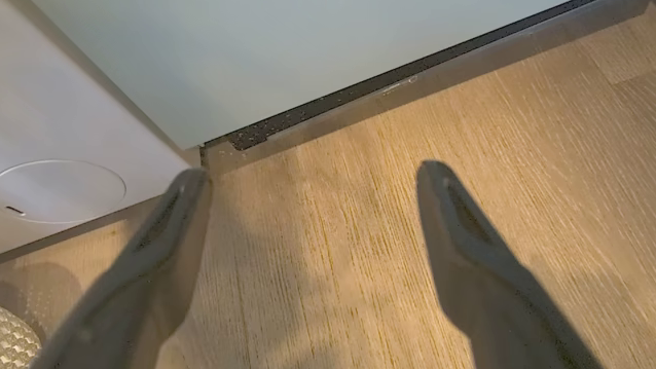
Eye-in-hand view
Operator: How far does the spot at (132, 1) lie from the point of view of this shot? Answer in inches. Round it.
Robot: about 11 in
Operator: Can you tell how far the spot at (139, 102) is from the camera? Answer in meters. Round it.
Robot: about 0.37 m
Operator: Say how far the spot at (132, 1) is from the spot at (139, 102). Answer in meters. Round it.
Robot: about 0.10 m
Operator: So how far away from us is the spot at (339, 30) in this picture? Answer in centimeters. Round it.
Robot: about 36 cm
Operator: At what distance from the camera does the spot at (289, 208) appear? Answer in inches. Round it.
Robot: about 19 in
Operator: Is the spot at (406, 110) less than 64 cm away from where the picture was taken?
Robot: yes
